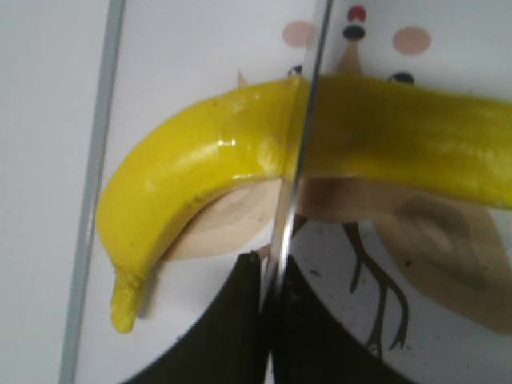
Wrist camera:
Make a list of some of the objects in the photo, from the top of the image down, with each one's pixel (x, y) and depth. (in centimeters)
yellow banana: [459, 146], 10.7 cm
white printed tray: [423, 282], 13.6 cm

